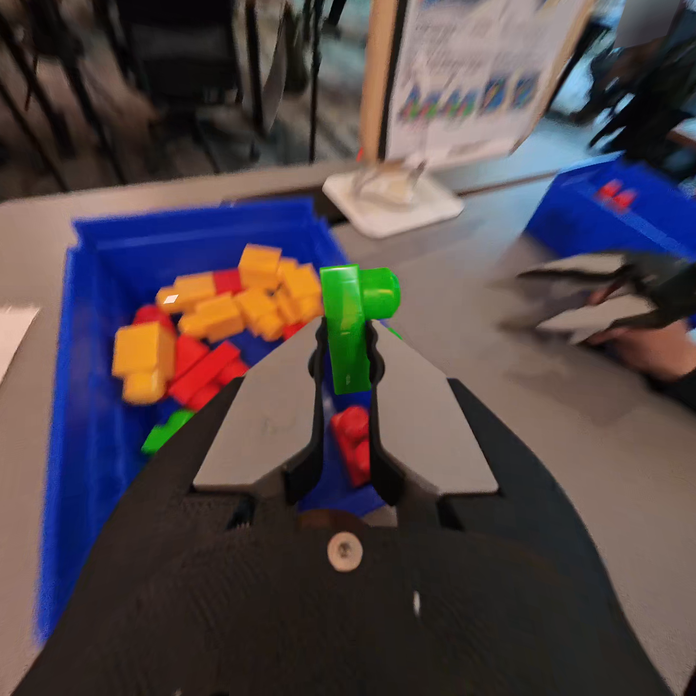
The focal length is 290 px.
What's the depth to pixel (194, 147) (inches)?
74.4 in

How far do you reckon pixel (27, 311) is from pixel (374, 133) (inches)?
16.0 in

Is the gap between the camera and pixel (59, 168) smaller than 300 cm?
yes

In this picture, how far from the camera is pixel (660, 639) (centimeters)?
23.6 cm

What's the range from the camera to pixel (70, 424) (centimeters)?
16.8 cm

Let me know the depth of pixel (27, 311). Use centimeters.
30.2 cm

